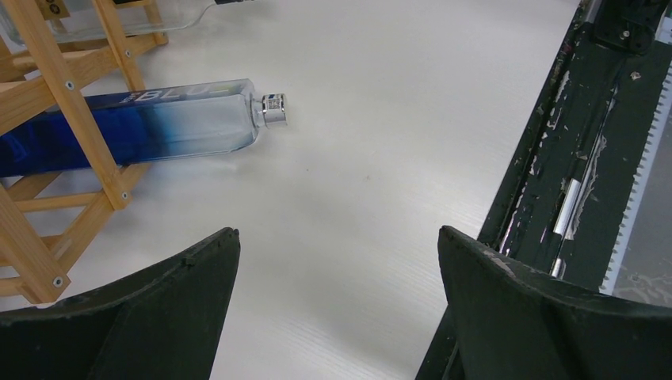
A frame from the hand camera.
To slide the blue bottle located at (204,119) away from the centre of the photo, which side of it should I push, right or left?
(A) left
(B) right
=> B
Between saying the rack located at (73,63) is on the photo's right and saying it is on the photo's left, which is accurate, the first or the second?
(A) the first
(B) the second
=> B
